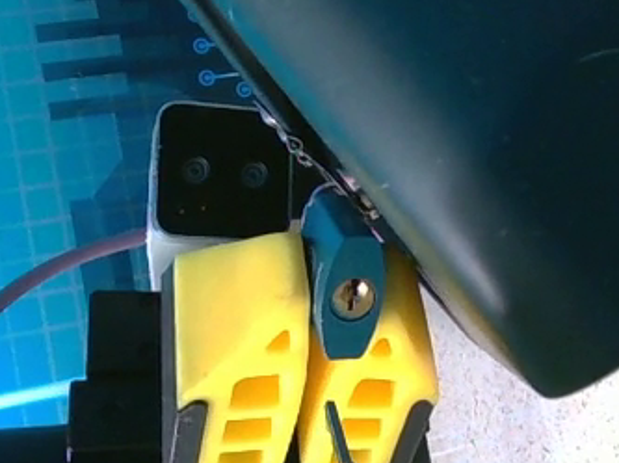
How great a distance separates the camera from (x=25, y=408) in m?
0.76

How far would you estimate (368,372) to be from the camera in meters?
0.15

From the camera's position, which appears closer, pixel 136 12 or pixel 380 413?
pixel 380 413

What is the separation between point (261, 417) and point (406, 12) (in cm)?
11.4

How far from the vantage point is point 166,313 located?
0.539ft

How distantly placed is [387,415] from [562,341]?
106 mm

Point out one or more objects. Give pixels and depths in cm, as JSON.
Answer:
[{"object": "thin grey key", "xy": [342, 452], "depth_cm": 15.3}, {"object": "padlock", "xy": [344, 298], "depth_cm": 13.4}]

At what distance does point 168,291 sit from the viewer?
0.16m

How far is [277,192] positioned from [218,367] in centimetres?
10.0

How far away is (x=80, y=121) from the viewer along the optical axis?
0.80 metres

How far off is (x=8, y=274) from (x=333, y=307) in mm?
716

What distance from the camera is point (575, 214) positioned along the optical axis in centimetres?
5.6

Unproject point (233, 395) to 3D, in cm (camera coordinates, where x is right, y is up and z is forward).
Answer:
(-1.5, -3.3, 14.8)

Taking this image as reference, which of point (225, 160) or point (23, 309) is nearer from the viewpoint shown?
point (225, 160)

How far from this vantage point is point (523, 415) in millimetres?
437

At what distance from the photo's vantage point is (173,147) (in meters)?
0.23

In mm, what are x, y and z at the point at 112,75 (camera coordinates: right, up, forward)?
(-213, 169, 811)

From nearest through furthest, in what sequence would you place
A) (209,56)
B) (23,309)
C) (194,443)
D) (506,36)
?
(506,36)
(194,443)
(23,309)
(209,56)
